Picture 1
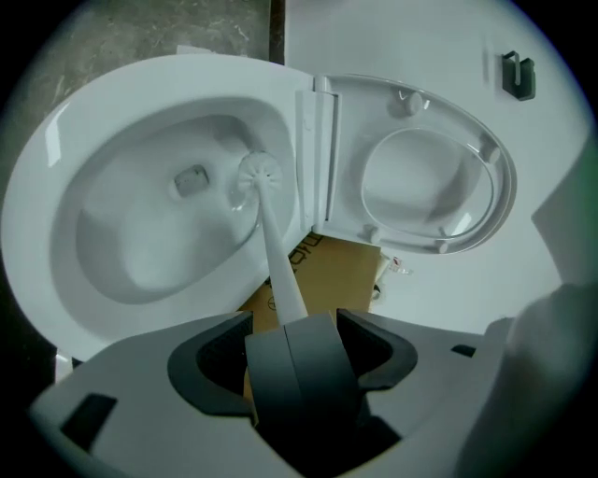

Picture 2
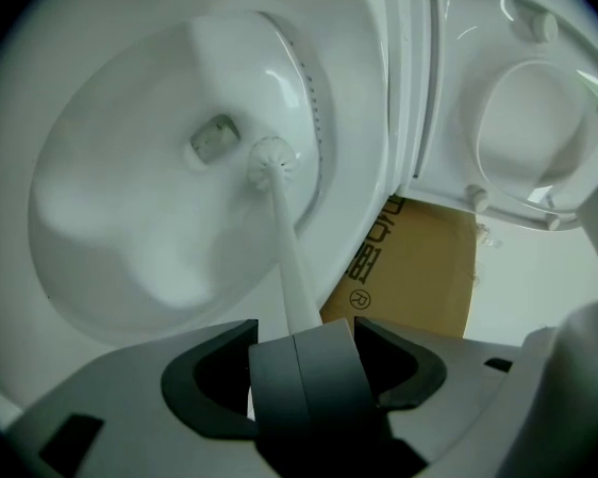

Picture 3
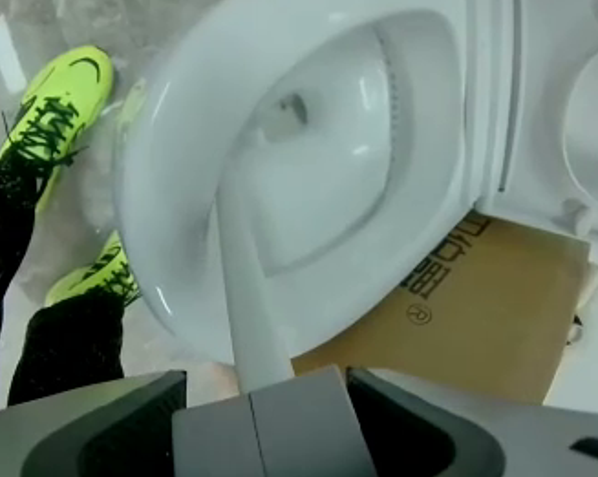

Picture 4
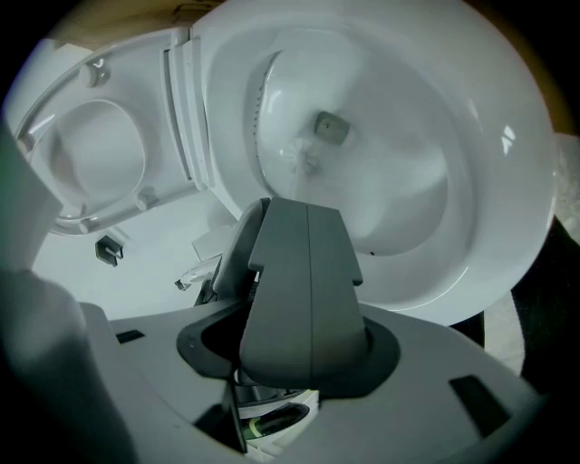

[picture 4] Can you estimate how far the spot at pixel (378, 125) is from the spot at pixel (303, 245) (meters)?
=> approx. 0.279 meters
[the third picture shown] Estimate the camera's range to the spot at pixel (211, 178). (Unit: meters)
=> approx. 0.140 meters
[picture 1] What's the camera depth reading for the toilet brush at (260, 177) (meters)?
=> approx. 0.207 meters
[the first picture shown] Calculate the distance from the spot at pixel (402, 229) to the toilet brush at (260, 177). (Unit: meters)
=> approx. 0.377 meters
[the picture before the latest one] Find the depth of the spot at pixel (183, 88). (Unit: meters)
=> approx. 0.110 meters
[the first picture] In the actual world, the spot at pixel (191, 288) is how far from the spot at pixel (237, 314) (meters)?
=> approx. 0.191 meters
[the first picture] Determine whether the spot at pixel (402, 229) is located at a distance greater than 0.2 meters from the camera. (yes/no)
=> yes
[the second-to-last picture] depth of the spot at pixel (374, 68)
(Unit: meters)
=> approx. 0.378 meters
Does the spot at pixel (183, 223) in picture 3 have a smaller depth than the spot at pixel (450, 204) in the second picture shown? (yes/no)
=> yes
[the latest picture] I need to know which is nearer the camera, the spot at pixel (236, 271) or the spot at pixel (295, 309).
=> the spot at pixel (295, 309)
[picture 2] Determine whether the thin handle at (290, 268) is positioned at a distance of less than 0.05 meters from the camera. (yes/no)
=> no
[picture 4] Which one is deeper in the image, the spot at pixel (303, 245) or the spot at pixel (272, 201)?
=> the spot at pixel (272, 201)
